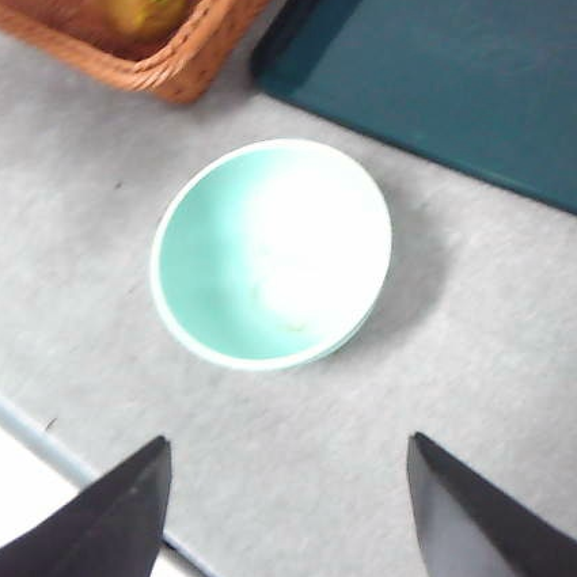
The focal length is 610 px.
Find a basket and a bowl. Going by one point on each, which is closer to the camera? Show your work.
Basket: at (53, 16), depth ≈ 45.0 cm
Bowl: at (270, 251), depth ≈ 35.9 cm
Compare the depths: 35.9 < 45.0
Answer: bowl
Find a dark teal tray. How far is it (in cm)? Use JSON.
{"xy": [564, 92], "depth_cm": 33.9}
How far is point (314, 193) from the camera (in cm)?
33.3
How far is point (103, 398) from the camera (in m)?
0.36
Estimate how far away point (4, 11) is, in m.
0.40
